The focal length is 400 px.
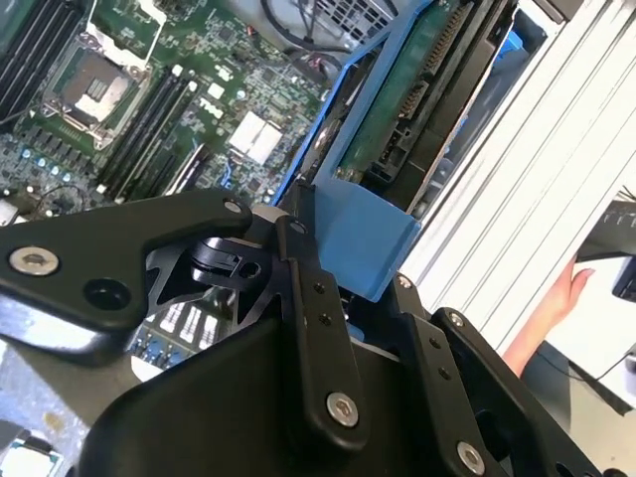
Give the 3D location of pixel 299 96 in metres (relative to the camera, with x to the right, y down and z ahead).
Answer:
(-0.019, -0.154, 0.434)

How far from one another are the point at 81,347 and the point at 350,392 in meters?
0.05

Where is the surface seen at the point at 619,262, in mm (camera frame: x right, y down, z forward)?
(556, 49, 714)

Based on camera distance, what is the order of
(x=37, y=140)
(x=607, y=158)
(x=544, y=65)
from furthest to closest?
(x=607, y=158) → (x=544, y=65) → (x=37, y=140)

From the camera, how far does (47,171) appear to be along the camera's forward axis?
40.0 centimetres

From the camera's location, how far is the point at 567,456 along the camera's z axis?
0.279 ft

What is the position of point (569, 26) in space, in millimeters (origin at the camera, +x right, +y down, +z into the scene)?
(328, -272, 504)

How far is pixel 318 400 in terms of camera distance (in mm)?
67

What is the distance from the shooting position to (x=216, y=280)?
0.11m

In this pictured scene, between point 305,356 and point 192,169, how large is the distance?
31.5 centimetres

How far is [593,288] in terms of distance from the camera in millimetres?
715

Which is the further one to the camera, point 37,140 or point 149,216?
point 37,140

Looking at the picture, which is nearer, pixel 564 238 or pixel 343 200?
pixel 343 200

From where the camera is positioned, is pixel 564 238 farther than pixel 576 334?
No

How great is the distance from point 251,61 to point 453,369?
40.5 cm

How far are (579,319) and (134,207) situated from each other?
0.84m

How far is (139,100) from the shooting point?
1.323 ft

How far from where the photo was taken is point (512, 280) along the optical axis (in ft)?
1.84

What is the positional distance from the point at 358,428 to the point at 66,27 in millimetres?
468

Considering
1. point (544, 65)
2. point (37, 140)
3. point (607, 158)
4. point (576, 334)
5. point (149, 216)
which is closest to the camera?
point (149, 216)

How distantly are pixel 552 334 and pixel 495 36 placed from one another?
0.74 m

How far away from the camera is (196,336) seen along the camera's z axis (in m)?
0.39

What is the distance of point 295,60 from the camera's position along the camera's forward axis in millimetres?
427
